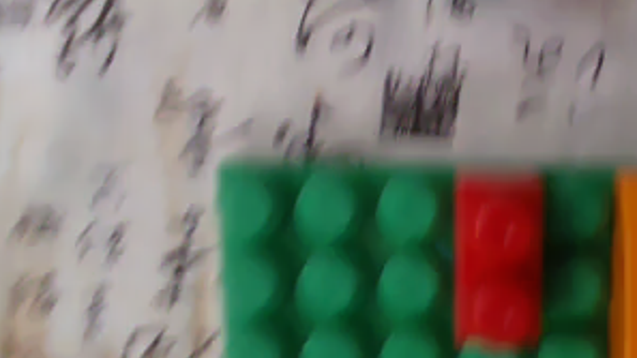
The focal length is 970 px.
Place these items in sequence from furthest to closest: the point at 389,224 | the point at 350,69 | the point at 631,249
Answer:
the point at 350,69 → the point at 389,224 → the point at 631,249

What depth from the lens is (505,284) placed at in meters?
0.346

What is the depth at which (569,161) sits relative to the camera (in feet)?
1.288

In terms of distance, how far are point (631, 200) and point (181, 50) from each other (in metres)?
0.190

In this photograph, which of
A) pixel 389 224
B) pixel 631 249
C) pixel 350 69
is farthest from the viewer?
pixel 350 69

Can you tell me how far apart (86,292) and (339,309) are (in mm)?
115

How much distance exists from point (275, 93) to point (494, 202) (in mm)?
110

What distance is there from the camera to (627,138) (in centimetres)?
38.8

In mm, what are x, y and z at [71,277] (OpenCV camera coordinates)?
(-102, 42, 427)

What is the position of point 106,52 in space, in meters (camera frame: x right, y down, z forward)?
(-0.085, -0.051, 0.411)

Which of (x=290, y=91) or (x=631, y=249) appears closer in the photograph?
(x=631, y=249)

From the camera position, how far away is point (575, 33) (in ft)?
1.265

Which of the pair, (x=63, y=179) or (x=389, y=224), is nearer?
(x=389, y=224)

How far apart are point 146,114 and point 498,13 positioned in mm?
150

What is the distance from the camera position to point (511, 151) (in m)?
0.396

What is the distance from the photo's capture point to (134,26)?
40.9cm

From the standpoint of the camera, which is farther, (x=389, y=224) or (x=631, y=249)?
(x=389, y=224)

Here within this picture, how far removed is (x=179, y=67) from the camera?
40.9cm

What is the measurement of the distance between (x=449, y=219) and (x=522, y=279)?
1.65 inches

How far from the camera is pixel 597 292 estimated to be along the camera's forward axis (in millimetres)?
364

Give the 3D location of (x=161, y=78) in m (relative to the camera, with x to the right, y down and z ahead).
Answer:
(-0.063, -0.041, 0.410)

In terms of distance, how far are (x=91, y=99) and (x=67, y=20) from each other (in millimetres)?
33

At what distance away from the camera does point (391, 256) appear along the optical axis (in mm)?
378
